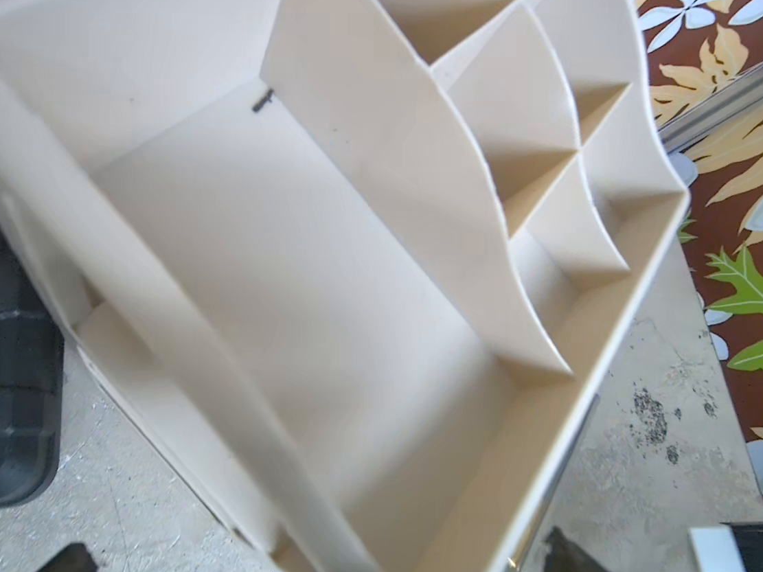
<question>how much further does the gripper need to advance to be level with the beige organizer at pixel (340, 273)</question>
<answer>3.0 in ahead.</answer>
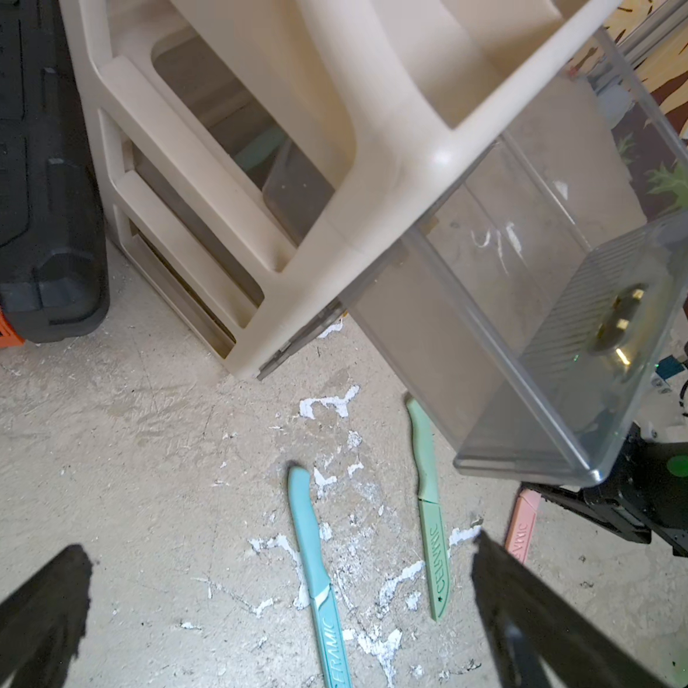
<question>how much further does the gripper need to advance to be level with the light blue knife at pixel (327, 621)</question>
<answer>4.4 in ahead.</answer>
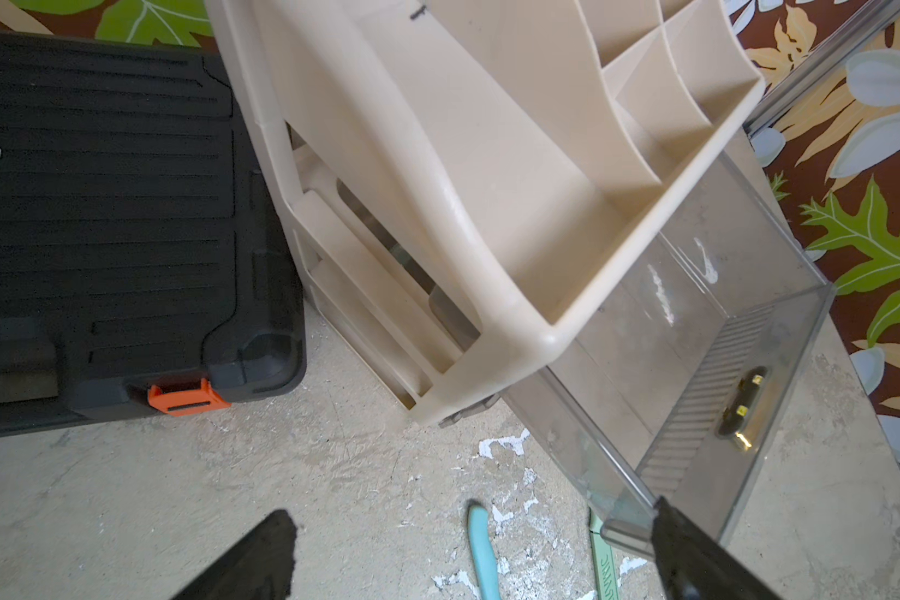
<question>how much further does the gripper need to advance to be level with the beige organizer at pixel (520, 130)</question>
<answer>4.7 in ahead.</answer>
